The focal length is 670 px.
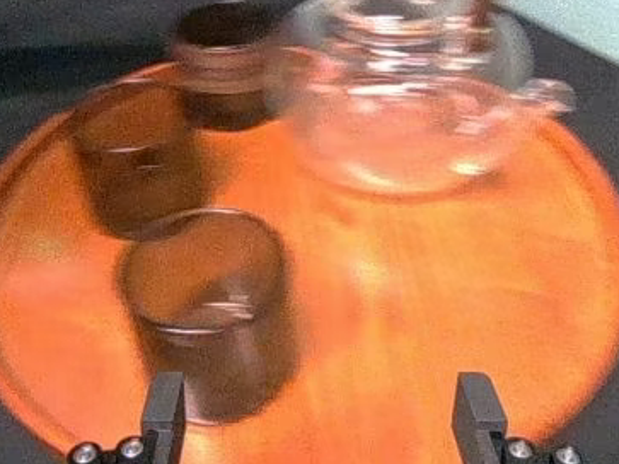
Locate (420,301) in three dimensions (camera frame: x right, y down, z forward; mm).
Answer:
(51, 32, 315)

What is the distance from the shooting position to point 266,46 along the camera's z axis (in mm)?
386

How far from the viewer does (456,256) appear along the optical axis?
1.099ft

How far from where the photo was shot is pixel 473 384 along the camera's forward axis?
0.578 feet

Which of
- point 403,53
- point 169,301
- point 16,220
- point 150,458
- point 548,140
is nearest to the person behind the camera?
point 150,458

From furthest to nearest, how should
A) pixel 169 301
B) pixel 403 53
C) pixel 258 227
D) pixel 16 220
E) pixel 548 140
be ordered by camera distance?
pixel 548 140
pixel 16 220
pixel 403 53
pixel 169 301
pixel 258 227

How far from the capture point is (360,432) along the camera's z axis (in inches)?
10.51

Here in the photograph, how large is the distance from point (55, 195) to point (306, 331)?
17.2 cm

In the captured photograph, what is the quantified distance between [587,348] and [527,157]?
5.34 inches

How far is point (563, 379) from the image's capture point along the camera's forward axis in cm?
28.0

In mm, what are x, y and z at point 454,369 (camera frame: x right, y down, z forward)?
(61, 57, 287)

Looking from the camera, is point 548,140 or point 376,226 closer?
point 376,226

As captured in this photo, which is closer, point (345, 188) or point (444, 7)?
point (444, 7)

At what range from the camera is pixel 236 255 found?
0.291m

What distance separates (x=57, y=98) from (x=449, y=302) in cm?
30.9

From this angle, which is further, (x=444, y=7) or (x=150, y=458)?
(x=444, y=7)

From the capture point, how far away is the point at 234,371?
0.817 feet

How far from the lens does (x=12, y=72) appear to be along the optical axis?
49.1 centimetres

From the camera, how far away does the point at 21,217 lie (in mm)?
362

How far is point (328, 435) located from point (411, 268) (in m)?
0.099

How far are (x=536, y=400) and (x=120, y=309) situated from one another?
0.186m

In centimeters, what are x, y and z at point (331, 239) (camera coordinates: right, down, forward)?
(1.1, 0.4, 34.6)

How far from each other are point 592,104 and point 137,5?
1.237ft
